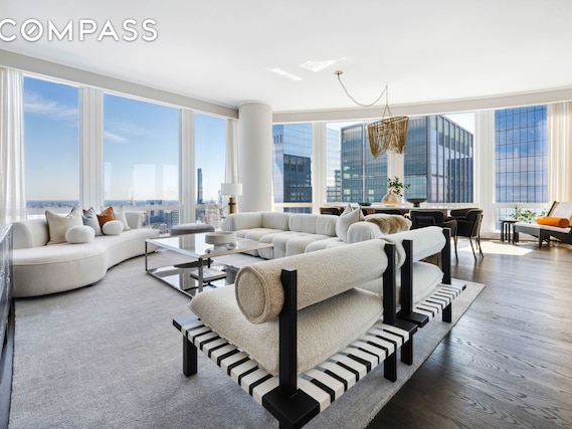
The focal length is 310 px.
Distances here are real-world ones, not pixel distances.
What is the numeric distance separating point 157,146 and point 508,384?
19.9ft

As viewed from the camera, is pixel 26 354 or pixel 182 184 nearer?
pixel 26 354

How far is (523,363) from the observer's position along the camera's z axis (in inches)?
63.4

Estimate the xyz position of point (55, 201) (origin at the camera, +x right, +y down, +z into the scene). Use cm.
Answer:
(-345, -20, 476)

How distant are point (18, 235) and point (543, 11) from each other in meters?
6.00

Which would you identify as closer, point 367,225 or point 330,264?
point 330,264

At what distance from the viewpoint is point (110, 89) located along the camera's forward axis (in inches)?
200

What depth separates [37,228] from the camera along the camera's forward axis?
3.48 m

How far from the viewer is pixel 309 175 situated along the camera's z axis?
7.43 meters

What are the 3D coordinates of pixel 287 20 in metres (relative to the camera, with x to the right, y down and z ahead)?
(0.02, -2.19, 3.46)

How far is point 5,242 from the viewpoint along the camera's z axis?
206 centimetres

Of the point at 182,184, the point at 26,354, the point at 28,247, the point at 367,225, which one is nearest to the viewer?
the point at 26,354

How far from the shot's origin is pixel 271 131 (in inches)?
272

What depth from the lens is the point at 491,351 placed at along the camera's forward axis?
1.75m

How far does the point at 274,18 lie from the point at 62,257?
327 centimetres

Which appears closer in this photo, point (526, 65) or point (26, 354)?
point (26, 354)

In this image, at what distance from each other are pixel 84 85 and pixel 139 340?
4549 millimetres

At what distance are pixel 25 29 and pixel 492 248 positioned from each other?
7222mm

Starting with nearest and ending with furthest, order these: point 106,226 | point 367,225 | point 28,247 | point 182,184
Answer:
point 367,225, point 28,247, point 106,226, point 182,184

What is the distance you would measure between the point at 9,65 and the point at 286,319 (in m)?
5.48

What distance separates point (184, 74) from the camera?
505 cm

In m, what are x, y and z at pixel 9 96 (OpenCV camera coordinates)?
(-3.73, -1.59, 4.31)

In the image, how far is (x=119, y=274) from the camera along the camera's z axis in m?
3.58
